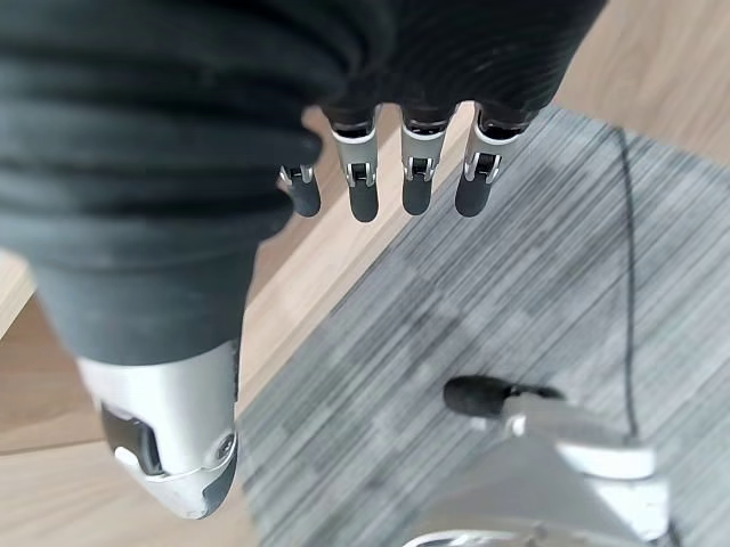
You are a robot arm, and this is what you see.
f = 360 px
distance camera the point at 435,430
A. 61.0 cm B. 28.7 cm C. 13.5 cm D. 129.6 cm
A
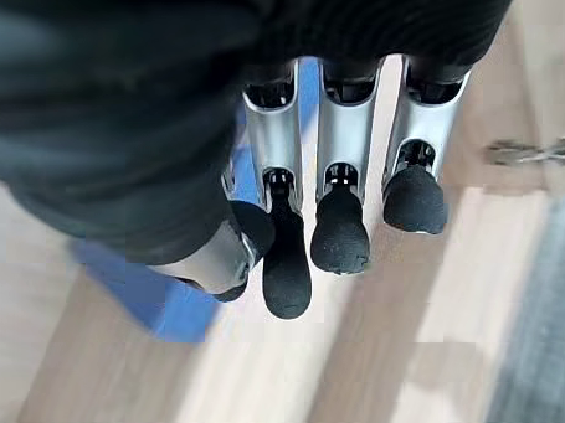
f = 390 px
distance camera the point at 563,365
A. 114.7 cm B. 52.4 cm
B
